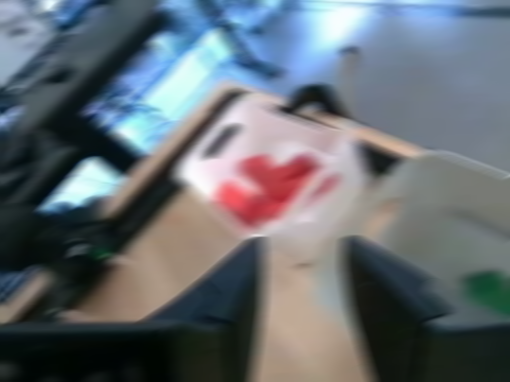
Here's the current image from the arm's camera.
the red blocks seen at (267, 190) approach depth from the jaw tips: 260 millimetres.
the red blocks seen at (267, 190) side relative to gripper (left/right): Left.
